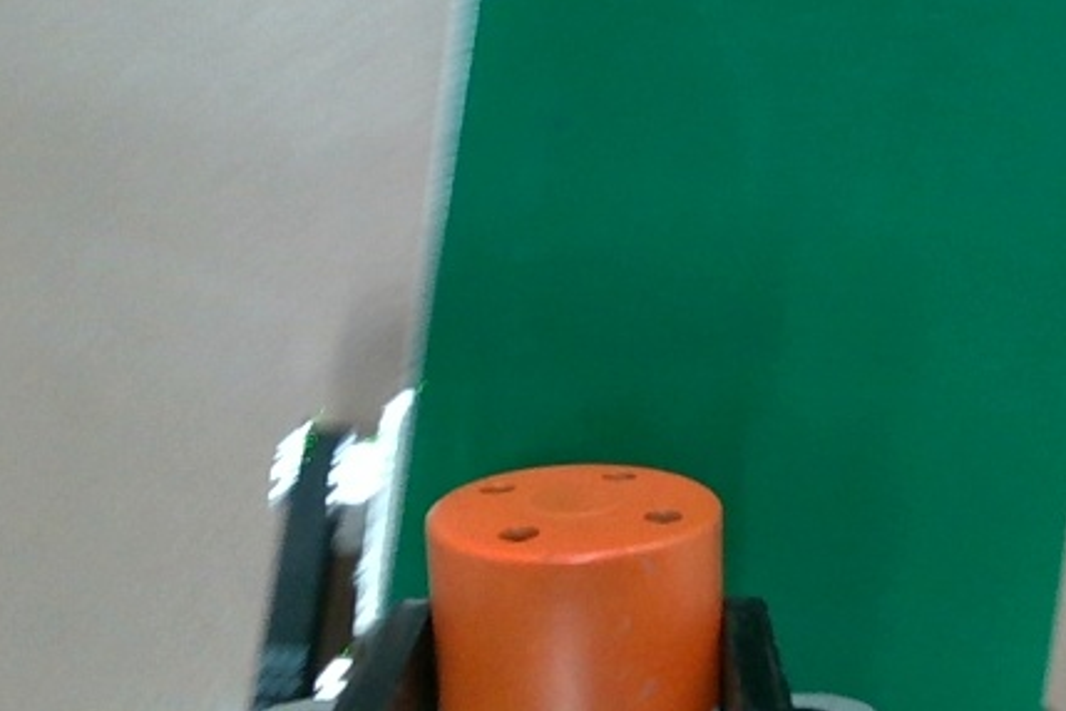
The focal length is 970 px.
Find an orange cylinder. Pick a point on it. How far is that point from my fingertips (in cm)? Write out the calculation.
Where the fingertips would meet: pixel (581, 651), depth ~ 16.4 cm
Orange cylinder: pixel (575, 575), depth ~ 12.2 cm
Forward = object depth - fingertip depth = 12.2 - 16.4 = -4.2 cm
Right of the fingertips ~ 0.2 cm
Down from the fingertips ~ -2.6 cm
Distance = sqrt(forward**2 + right**2 + down**2) = sqrt((-4.2)**2 + 0.2**2 + (-2.6)**2) = 4.9 cm
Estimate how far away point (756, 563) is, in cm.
20.4
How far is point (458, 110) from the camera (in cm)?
19.1
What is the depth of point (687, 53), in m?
0.199
